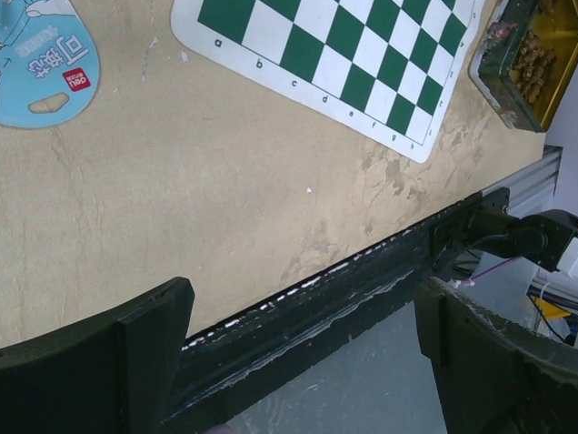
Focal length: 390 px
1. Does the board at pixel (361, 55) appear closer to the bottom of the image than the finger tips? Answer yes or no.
No.
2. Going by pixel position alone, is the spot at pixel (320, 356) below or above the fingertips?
Below.
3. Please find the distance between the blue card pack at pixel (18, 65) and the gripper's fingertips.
~21.9 centimetres.
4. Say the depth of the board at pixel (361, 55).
~38.1 centimetres.
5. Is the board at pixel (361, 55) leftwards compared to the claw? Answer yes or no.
No.
